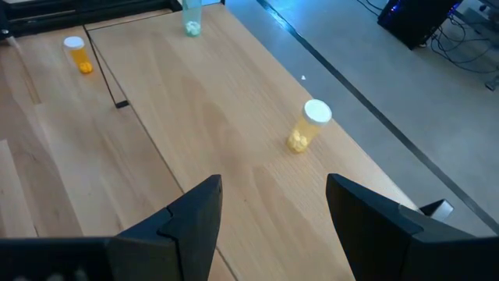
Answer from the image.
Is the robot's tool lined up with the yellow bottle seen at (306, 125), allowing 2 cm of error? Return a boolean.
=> False
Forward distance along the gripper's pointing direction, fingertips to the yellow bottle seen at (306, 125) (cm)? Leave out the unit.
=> 13.5
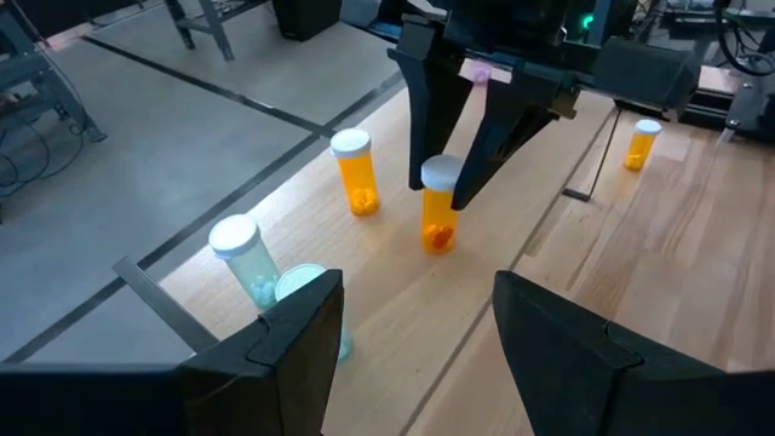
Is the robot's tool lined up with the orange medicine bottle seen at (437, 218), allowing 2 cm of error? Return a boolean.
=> False
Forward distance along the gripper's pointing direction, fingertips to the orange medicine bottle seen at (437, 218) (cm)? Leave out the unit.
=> 13.6
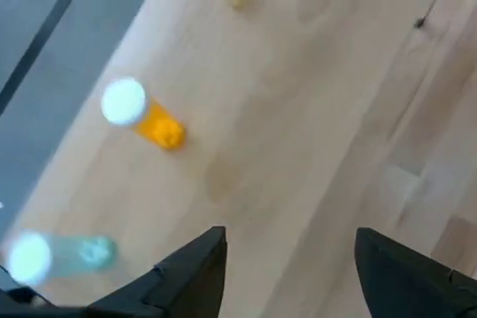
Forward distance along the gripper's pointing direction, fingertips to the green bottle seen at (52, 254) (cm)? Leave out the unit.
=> 5.2
